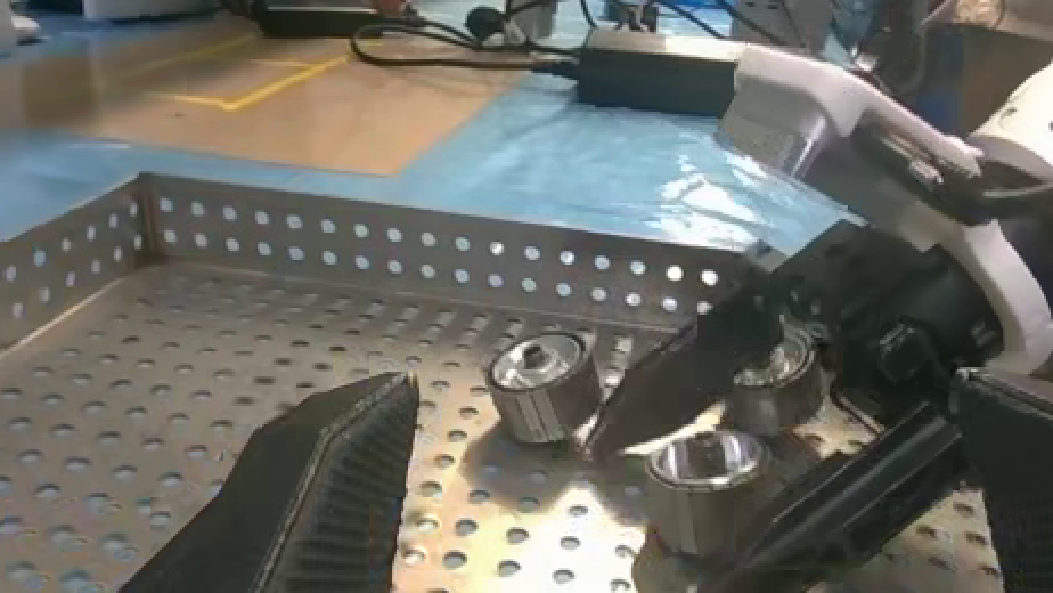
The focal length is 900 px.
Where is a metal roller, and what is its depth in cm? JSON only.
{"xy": [545, 384], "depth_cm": 28.0}
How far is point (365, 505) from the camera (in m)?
0.085
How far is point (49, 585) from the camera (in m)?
0.213
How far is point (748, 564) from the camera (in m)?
0.222
